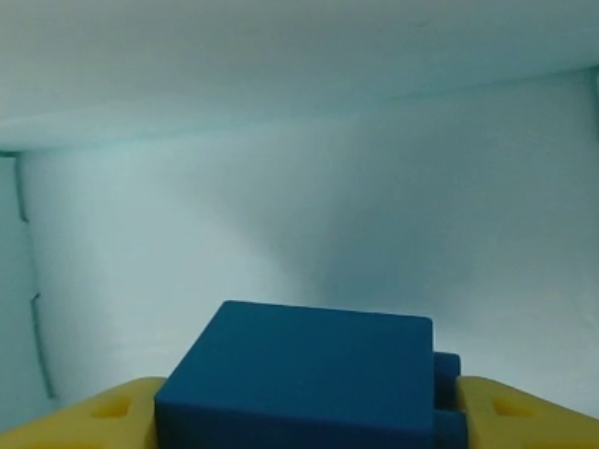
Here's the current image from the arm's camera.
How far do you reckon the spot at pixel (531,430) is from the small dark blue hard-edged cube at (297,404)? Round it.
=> 3 cm
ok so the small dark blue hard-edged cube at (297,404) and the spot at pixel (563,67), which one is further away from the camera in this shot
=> the spot at pixel (563,67)
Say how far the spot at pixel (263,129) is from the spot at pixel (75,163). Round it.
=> 5 cm
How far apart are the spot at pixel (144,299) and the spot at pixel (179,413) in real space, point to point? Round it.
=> 7 cm
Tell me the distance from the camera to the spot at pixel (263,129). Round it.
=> 14 cm
